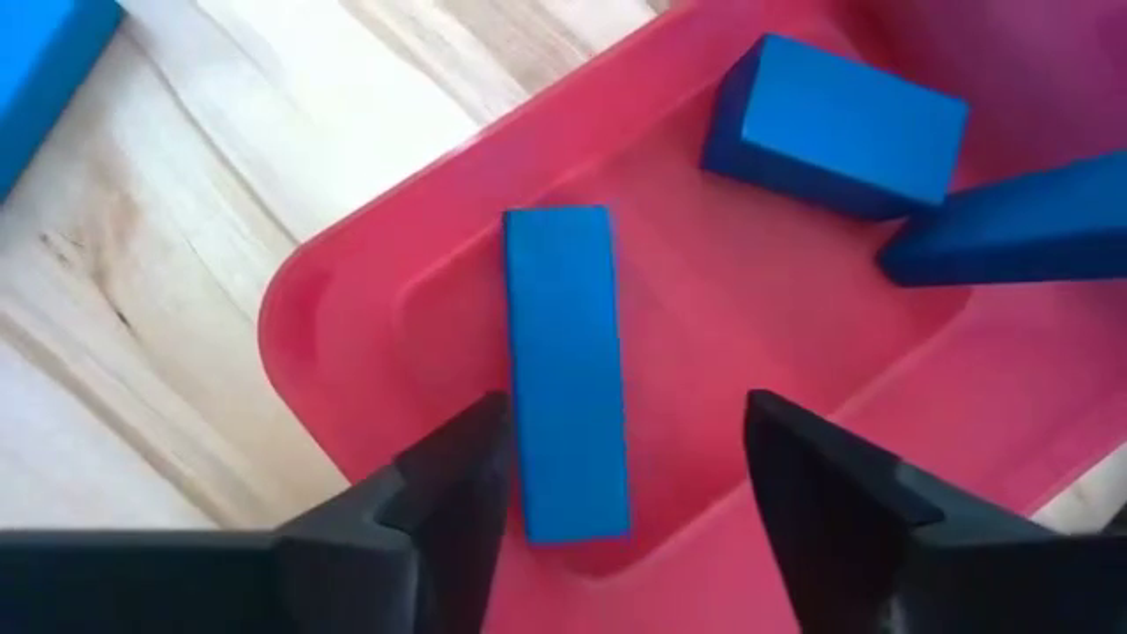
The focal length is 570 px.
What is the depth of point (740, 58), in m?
0.174
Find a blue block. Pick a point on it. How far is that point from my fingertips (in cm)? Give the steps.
Where the fingertips would meet: pixel (626, 417), depth ≈ 10.9 cm
Blue block: pixel (832, 132), depth ≈ 14.6 cm
Ahead = object depth − fingertip depth = 14.6 − 10.9 = 3.7 cm
Right of the fingertips ≈ 5.7 cm
Down from the fingertips ≈ -6.7 cm
Total distance = √(ahead² + right² + down²) = √(3.7² + 5.7² + (-6.7)²) = 9.5 cm
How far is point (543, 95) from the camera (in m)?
0.166
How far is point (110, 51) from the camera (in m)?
0.154
